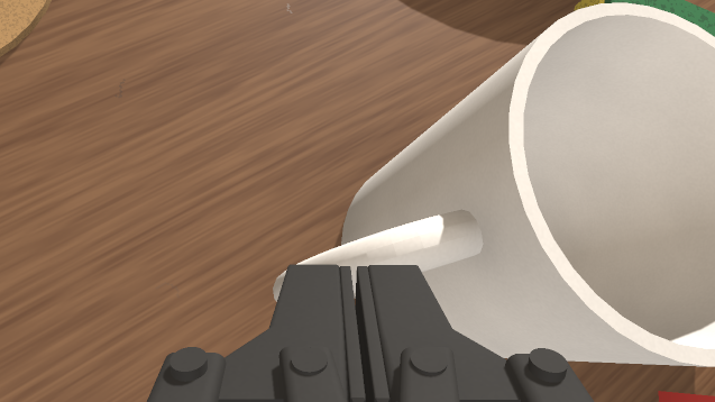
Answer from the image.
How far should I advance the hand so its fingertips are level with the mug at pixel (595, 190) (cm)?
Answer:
7.3 cm
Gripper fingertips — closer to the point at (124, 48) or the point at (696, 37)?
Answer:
the point at (696, 37)
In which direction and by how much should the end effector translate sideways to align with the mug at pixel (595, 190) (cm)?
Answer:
8.2 cm to the right
